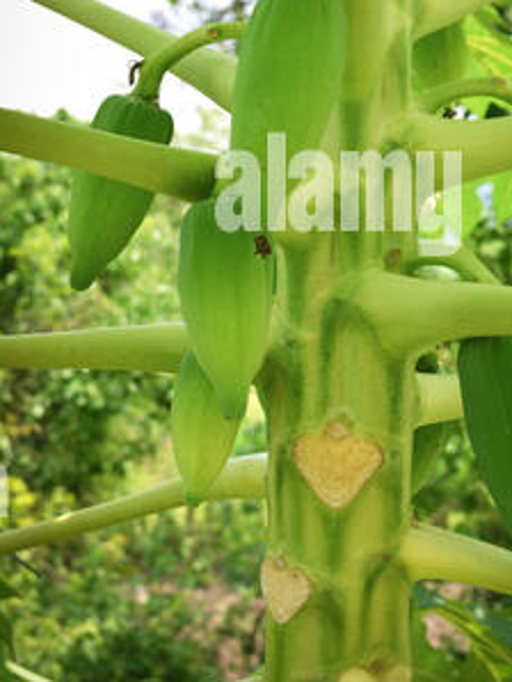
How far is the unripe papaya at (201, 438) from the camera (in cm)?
65.9
